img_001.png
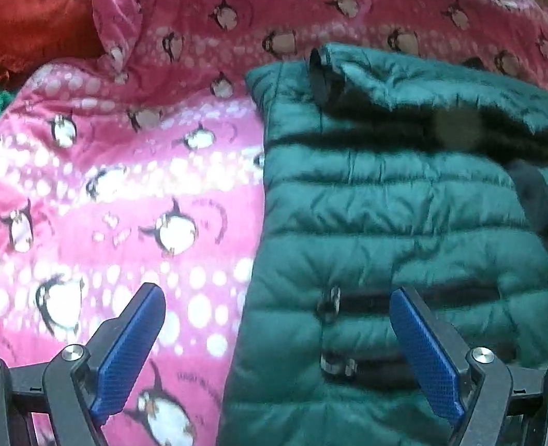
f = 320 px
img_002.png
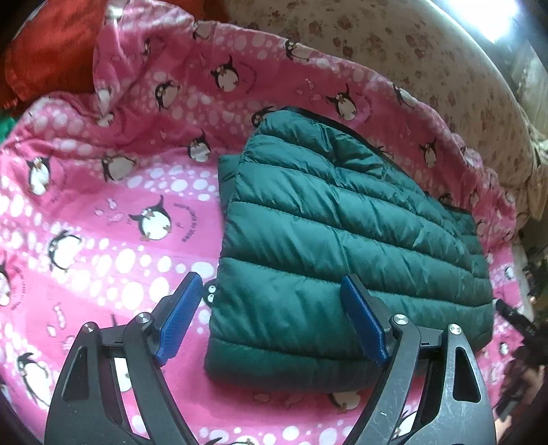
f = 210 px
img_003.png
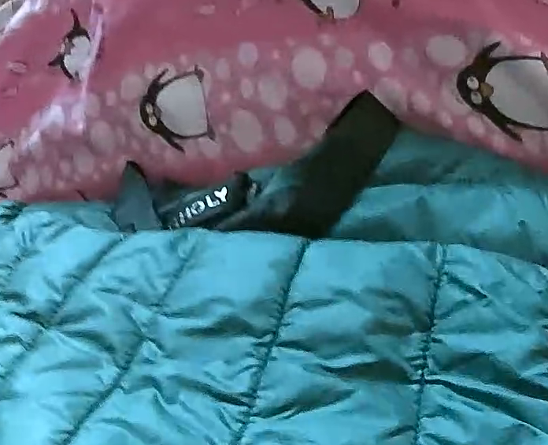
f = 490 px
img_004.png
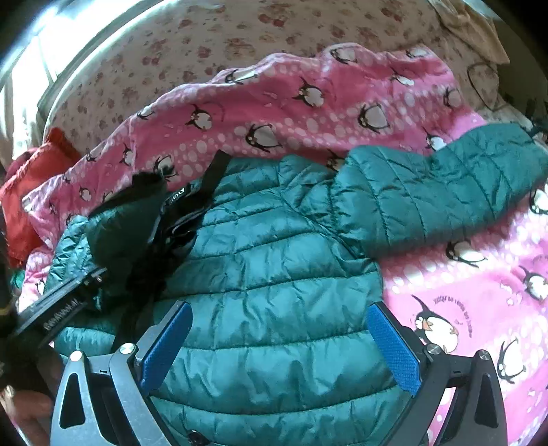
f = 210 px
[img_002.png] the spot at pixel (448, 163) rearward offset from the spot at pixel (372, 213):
141 millimetres.
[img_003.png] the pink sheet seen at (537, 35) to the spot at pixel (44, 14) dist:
334 millimetres.
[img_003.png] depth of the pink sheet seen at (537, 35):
206 millimetres.
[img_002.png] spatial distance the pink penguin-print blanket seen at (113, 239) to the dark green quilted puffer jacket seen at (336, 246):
198 millimetres.
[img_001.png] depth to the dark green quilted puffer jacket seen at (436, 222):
196 millimetres.
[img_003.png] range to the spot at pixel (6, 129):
354 millimetres.
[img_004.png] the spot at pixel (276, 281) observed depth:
167 millimetres.
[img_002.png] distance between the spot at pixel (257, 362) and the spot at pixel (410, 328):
81 millimetres.
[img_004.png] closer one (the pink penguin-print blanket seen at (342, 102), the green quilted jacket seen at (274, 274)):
The green quilted jacket.
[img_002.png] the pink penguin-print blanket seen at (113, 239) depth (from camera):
163 millimetres.
